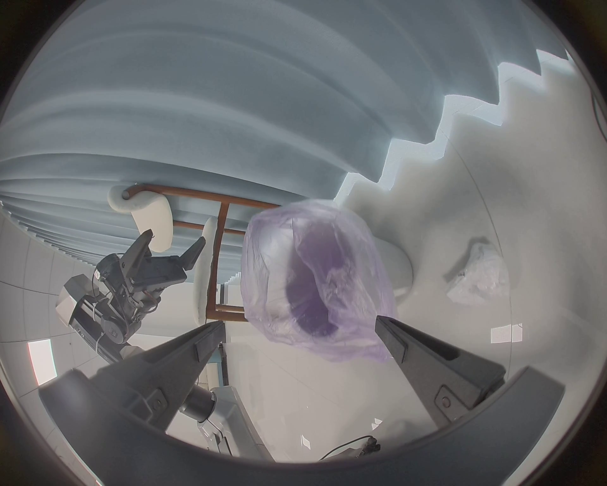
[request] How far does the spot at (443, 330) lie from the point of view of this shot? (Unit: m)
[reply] 0.261 m.
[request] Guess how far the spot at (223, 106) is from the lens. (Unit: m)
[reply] 0.220 m.
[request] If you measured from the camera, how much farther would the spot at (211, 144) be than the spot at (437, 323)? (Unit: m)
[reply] 0.070 m.
